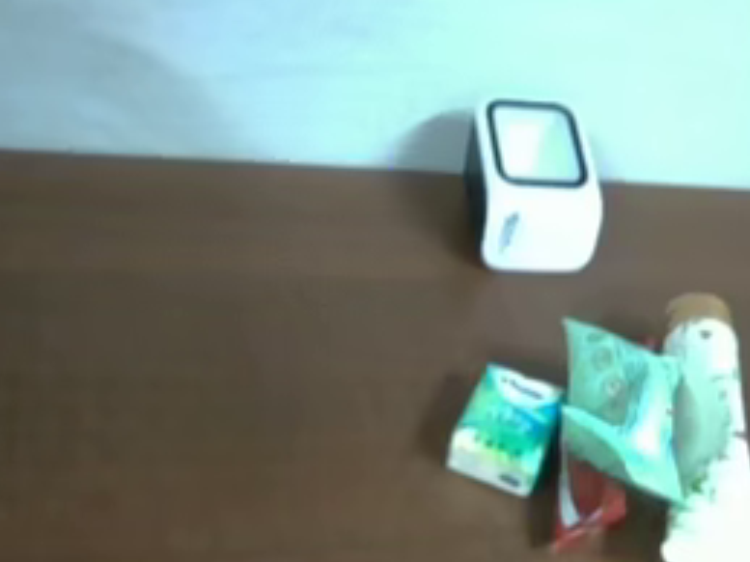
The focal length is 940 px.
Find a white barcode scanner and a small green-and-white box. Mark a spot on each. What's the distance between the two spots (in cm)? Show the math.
White barcode scanner: pixel (534, 192), depth ≈ 69.4 cm
Small green-and-white box: pixel (502, 438), depth ≈ 54.3 cm
Difference across the image ≈ 16.2 cm
Depth difference = 69.4 - 54.3 = 15.1 cm
Straight-line distance = √(difference across the image² + depth difference²) = √(16.2² + 15.1²) = 22.1 cm
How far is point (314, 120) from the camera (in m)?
0.769
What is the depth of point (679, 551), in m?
0.503
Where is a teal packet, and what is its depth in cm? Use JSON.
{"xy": [624, 380], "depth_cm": 55.3}
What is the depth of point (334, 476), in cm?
53.9
